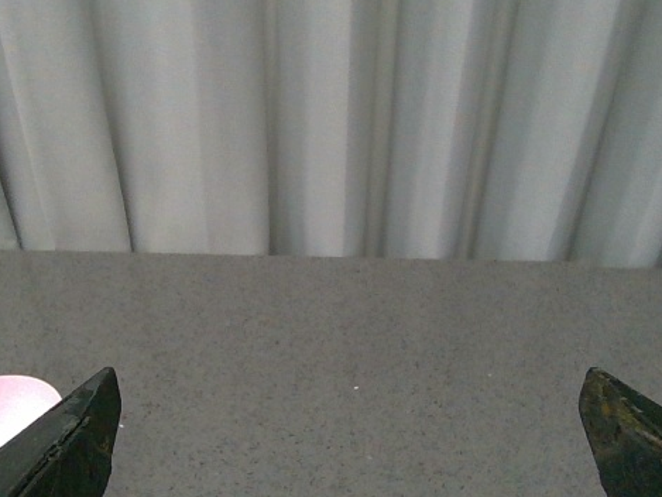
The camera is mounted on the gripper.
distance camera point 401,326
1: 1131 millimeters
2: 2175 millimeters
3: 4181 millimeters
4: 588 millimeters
4: 588 millimeters
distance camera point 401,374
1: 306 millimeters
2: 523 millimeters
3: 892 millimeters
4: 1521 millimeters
2: 523 millimeters
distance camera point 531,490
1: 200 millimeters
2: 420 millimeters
2: 420 millimeters
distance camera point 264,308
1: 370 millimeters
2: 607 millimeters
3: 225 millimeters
2: 607 millimeters
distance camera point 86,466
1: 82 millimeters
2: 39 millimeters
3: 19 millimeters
1: 82 millimeters
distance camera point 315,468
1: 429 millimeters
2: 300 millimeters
1: 429 millimeters
